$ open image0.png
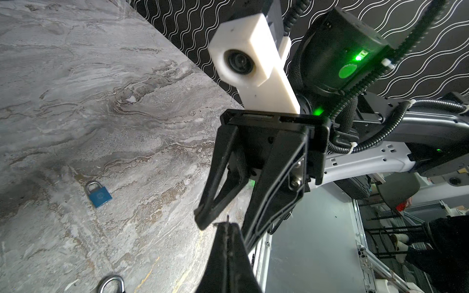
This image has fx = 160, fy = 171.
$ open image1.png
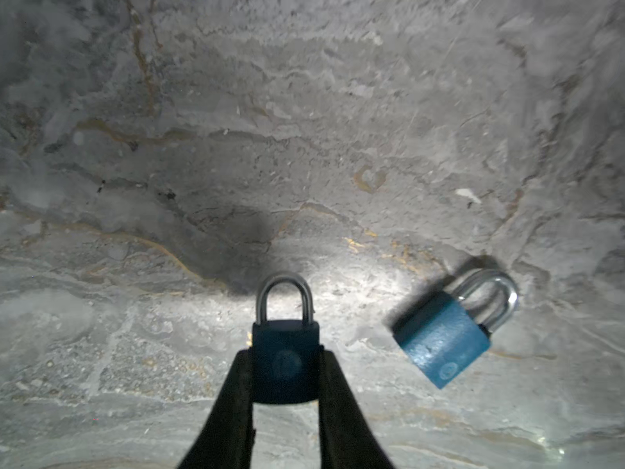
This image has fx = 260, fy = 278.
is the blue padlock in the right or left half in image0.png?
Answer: left
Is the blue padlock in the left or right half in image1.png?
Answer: right
